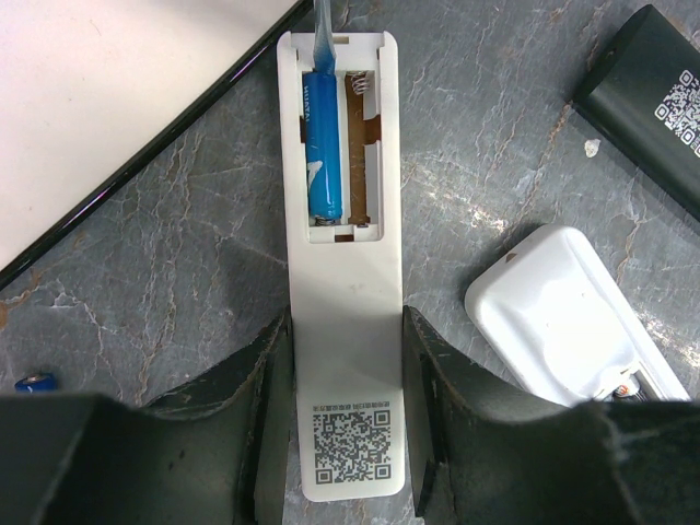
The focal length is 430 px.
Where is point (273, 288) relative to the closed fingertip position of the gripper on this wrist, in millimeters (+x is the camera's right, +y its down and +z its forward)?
(-27, -11, 1)

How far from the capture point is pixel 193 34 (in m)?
0.127

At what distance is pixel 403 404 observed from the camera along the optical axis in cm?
13.8

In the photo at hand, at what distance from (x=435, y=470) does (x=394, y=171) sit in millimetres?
82

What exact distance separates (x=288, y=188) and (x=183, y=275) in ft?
0.165

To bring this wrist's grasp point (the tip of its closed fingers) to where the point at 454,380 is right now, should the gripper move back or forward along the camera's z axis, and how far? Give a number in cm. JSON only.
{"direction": "back", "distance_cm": 6.4}

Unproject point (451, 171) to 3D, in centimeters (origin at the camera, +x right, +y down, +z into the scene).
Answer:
(3.4, -3.3, 15.3)

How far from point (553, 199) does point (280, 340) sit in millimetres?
114

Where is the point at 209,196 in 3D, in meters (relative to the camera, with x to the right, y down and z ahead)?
(-0.049, -0.022, 0.142)

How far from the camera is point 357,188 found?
0.439ft

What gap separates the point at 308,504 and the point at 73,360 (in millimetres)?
100

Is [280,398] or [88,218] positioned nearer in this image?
[280,398]

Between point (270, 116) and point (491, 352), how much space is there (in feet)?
0.388

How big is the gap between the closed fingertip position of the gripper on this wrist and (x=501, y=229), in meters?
0.065

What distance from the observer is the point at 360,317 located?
0.435 ft

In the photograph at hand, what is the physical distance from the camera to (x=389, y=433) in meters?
0.139

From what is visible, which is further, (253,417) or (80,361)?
(80,361)

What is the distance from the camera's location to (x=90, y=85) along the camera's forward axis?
0.124m

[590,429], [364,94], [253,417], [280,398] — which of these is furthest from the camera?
[364,94]

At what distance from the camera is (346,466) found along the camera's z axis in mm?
140

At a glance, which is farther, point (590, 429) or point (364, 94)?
point (364, 94)

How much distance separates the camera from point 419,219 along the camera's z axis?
0.504 ft

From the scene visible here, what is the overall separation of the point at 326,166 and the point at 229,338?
0.229 ft

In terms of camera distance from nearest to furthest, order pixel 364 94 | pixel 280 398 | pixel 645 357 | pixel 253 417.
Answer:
pixel 253 417
pixel 280 398
pixel 364 94
pixel 645 357

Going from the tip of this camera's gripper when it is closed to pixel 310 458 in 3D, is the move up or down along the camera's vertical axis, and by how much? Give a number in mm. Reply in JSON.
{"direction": "down", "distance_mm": 44}

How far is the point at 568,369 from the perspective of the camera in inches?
5.85

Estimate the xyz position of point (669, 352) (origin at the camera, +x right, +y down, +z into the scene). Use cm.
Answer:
(13.1, 3.7, 17.8)
